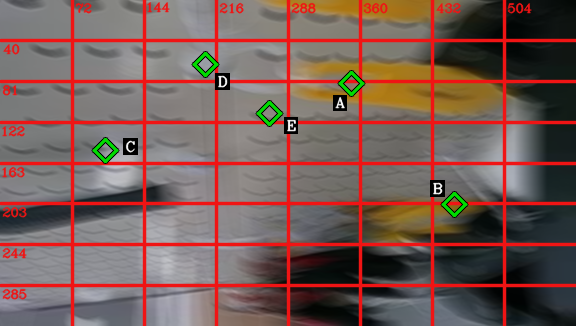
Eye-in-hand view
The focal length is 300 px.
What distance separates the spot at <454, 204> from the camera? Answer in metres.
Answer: 0.262
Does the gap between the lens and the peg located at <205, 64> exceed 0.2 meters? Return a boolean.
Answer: false
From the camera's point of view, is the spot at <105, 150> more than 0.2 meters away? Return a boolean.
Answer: true
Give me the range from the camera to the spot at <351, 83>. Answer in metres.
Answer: 0.239
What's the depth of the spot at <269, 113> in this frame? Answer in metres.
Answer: 0.251
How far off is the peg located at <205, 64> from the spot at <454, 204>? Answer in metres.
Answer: 0.249
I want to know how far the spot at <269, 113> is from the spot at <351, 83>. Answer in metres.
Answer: 0.071
